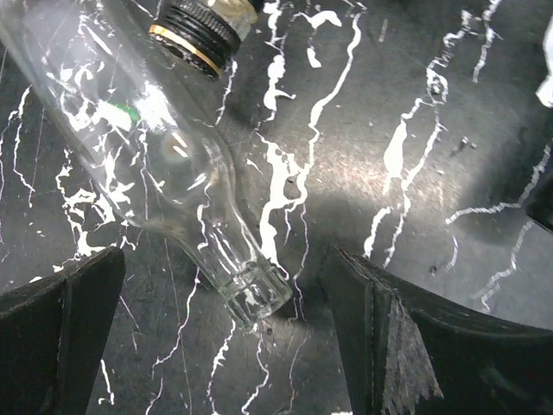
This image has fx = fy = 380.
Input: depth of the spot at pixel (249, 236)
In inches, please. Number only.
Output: 8.0
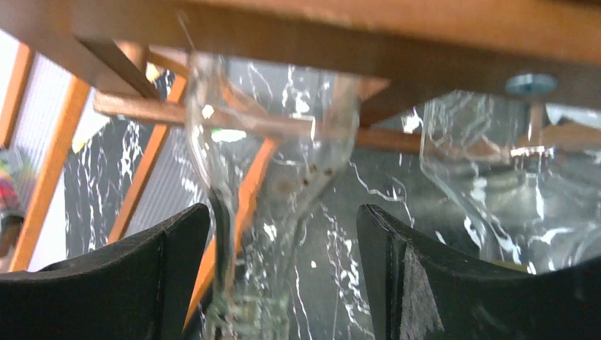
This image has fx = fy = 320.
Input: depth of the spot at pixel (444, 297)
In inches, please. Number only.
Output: 2.5
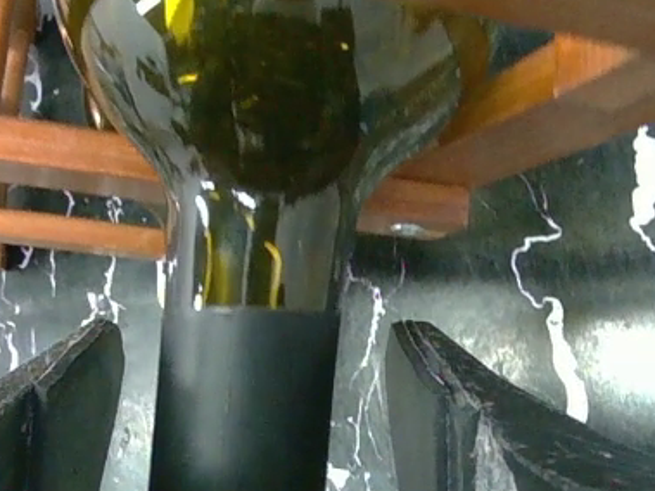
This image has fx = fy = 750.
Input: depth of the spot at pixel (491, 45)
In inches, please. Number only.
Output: 4.7
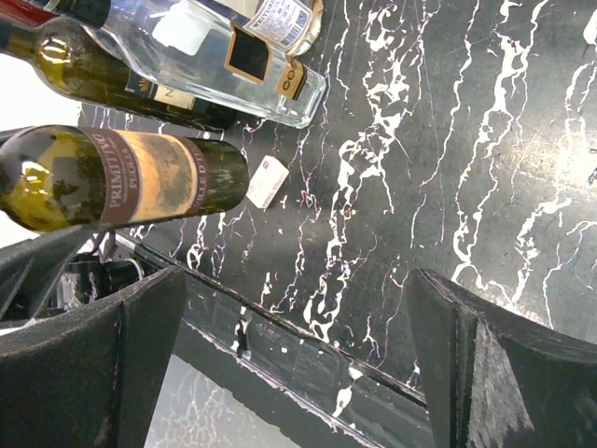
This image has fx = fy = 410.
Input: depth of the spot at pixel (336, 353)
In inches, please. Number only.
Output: 17.1
